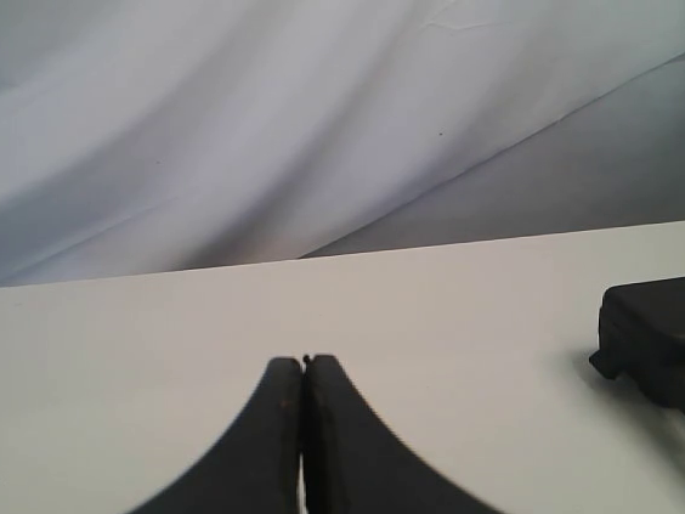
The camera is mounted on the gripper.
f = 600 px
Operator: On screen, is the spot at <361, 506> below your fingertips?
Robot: yes
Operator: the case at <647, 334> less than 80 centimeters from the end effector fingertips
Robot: yes
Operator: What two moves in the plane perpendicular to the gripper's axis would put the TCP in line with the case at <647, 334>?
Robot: 23.1 centimeters right, then 11.3 centimeters down
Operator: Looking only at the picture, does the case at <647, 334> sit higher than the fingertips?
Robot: yes
